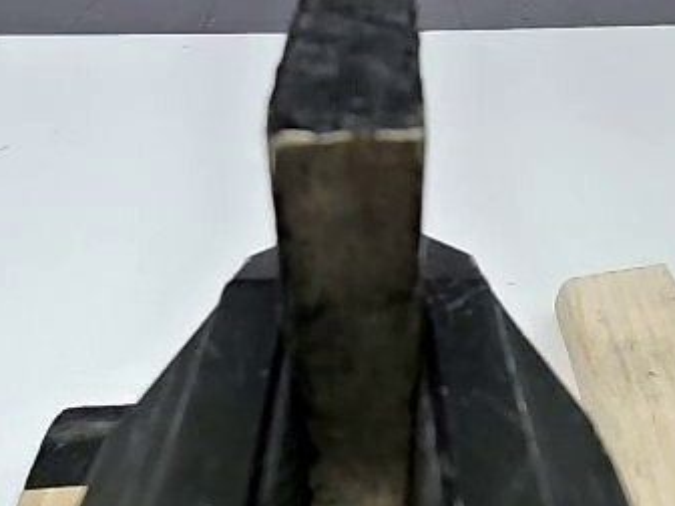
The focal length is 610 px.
| depth at the spot at (362, 249) (centimeters) | 5.7 |
| d(the spot at (65, 181), the spot at (404, 45)) (centimeters) | 25.2 |
| line length the spot at (27, 496) to the spot at (280, 145) (centimeters) | 14.7 |
| nearest pick (the spot at (27, 496), the spot at (613, 55)) | spot at (27, 496) |
| estimated depth of the spot at (65, 181) (centimeters) | 27.8 |
| deeper of the spot at (434, 290) and the spot at (280, 145) | spot at (434, 290) |
| the spot at (404, 45) depth from viewpoint (centimeters) | 6.1 |
